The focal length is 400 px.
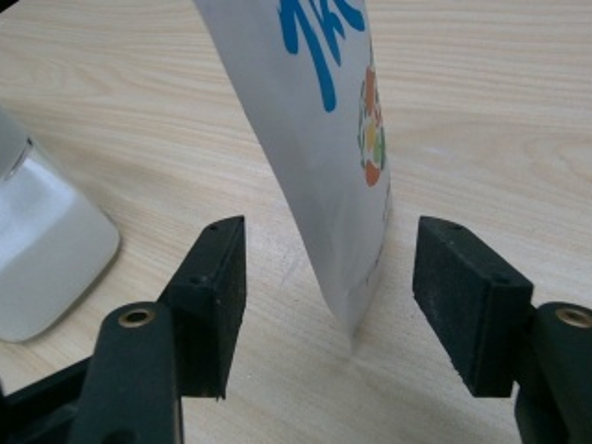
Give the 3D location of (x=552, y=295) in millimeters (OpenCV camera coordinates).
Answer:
(90, 26, 139)

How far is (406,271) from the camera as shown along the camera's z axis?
158 mm

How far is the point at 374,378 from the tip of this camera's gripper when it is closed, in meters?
0.056

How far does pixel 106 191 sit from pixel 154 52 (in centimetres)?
14.7

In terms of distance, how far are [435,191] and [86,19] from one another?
0.396m

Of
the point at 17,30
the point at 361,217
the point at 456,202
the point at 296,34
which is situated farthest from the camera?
the point at 17,30

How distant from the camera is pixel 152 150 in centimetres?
24.3

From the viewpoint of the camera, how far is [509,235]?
6.15 inches

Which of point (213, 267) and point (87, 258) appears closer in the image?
point (213, 267)

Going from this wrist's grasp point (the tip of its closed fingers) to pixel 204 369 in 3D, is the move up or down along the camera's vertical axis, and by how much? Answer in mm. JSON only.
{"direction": "down", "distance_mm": 21}

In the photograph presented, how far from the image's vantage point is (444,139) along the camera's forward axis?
19.4cm

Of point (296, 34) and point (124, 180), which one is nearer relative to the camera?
point (296, 34)

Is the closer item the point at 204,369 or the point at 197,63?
the point at 204,369

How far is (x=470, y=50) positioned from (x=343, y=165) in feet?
0.611

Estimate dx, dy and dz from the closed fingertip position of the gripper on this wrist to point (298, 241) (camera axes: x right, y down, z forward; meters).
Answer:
(-0.008, 0.002, 0.066)

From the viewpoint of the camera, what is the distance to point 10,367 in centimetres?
17.4

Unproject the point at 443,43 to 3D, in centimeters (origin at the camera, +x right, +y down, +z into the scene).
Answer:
(8.8, -10.7, 23.9)

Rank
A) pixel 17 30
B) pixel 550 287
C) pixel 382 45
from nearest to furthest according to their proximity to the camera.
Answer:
pixel 550 287, pixel 382 45, pixel 17 30

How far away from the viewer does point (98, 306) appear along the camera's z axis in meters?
0.183

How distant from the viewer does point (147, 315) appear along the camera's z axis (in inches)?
2.77

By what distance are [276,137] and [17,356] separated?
179mm

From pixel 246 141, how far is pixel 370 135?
0.126 metres

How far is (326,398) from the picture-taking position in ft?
0.449

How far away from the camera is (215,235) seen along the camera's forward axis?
0.298 feet

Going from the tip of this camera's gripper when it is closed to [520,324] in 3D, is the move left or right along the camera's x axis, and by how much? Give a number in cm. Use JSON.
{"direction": "right", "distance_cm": 3.0}

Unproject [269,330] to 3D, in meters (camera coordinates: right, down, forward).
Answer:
(-0.010, 0.042, 0.157)

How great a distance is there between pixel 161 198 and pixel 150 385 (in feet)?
0.568
